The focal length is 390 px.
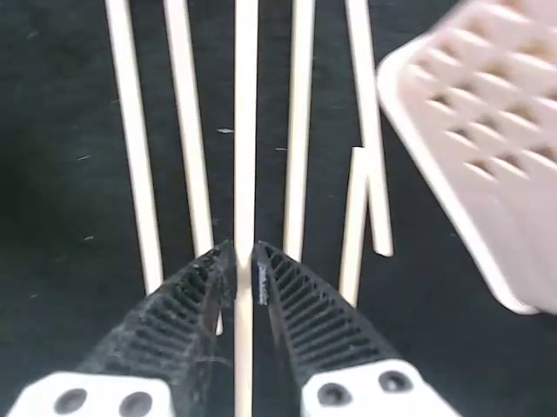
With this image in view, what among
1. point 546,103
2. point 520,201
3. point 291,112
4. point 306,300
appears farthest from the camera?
point 291,112

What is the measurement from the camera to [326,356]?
8.6cm

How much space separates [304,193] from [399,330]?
79 millimetres

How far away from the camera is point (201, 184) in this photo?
0.564 ft

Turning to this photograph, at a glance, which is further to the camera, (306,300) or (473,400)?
(473,400)

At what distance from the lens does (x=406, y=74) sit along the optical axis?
178mm

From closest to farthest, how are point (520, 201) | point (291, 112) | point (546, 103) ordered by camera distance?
1. point (546, 103)
2. point (520, 201)
3. point (291, 112)

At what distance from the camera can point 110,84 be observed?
169 millimetres

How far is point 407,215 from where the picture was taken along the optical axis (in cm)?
19.2

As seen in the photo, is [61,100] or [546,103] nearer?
[546,103]

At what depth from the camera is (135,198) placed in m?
0.167

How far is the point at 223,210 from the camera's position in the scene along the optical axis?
17.5 centimetres

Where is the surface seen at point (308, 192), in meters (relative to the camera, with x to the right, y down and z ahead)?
(0.016, -0.005, 0.183)

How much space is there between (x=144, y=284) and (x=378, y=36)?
15.9 centimetres

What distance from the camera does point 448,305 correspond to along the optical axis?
0.632 feet

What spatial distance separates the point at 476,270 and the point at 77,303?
0.184m

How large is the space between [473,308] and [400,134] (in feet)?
0.305

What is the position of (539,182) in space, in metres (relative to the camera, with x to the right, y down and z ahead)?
(0.095, -0.008, 0.141)

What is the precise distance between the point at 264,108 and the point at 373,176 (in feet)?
0.201

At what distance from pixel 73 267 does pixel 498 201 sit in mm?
178

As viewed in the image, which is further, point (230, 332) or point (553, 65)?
point (230, 332)

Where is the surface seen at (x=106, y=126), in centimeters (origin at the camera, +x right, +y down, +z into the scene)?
(-7.0, -3.3, 16.7)

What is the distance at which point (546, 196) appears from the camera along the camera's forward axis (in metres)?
0.142
